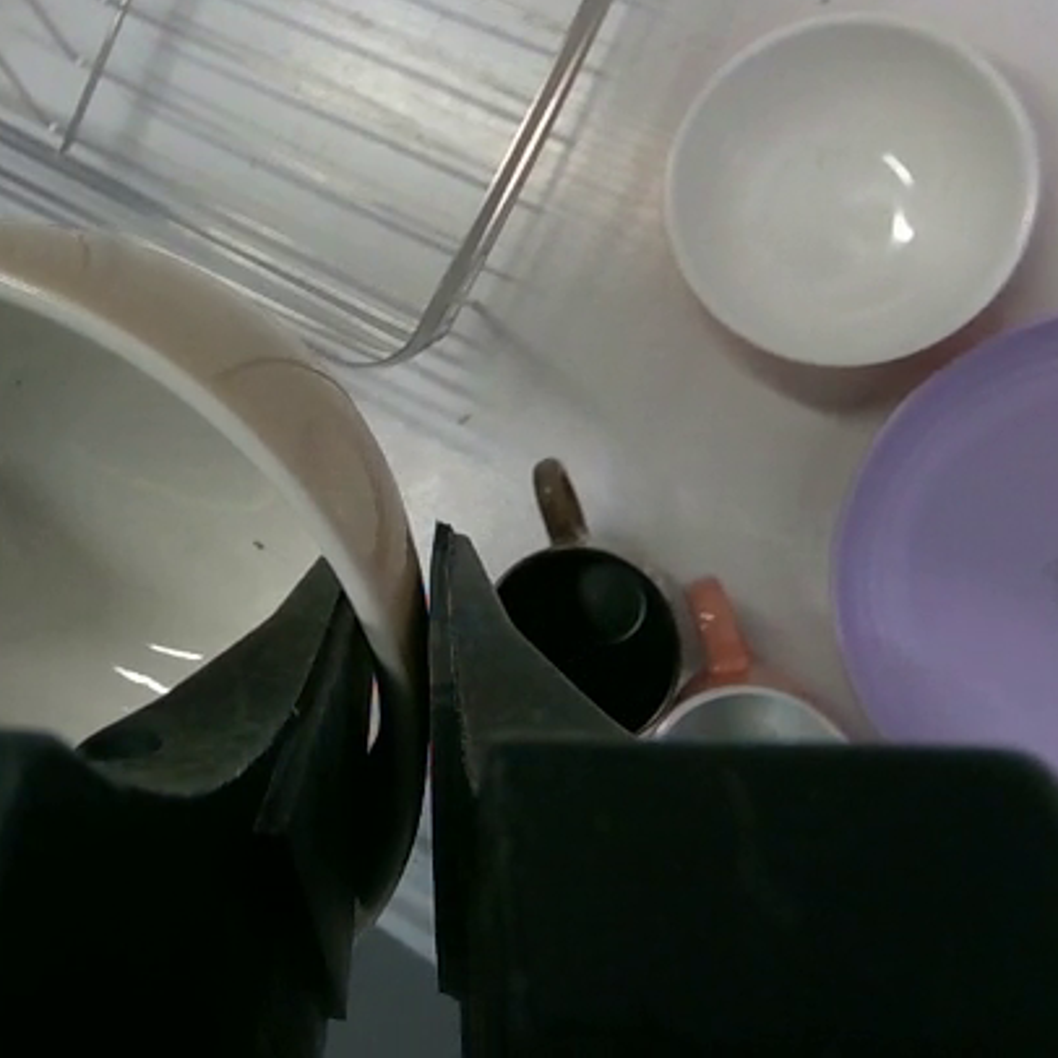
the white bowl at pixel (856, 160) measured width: 11.6 centimetres.
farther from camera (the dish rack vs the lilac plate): The dish rack.
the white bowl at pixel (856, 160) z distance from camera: 38.5 centimetres.
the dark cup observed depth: 35.1 centimetres.
